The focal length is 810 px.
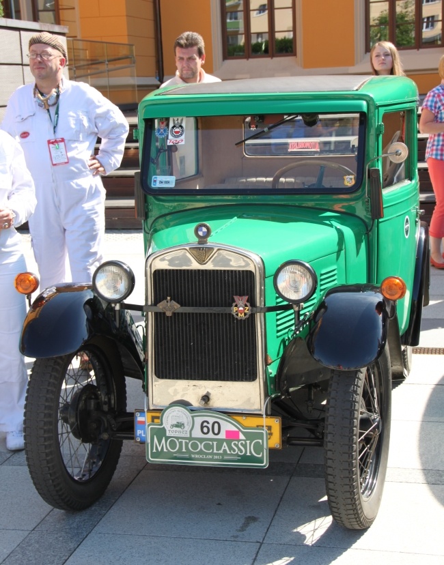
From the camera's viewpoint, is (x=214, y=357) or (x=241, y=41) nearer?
(x=214, y=357)

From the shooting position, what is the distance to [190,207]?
425cm

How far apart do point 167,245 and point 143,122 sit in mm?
894

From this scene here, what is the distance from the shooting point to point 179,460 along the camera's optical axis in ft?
11.3

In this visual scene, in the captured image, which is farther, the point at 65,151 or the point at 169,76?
the point at 169,76

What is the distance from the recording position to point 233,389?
345 centimetres

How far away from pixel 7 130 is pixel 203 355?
2.65 m

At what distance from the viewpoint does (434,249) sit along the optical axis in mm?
7832

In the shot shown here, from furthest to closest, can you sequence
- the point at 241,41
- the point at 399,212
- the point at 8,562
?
the point at 241,41, the point at 399,212, the point at 8,562

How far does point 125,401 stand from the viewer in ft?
13.6

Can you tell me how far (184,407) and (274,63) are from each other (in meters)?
12.2

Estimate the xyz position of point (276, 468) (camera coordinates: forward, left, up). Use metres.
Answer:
(4.12, -0.28, -0.94)

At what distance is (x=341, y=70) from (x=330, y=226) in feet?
36.3

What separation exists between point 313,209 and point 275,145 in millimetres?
430

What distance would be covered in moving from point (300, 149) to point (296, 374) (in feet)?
4.15

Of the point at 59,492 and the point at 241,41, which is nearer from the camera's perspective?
the point at 59,492

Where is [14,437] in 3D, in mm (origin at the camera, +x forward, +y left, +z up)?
(4504, 1152, -861)

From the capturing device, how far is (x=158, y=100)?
4.19 meters

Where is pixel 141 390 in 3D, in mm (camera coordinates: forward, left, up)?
(5355, 529, -713)

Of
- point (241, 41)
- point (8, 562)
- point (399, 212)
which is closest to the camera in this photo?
point (8, 562)

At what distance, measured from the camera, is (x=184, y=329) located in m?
3.47

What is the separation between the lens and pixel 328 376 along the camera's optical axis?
3785 mm

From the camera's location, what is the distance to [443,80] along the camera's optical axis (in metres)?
7.23
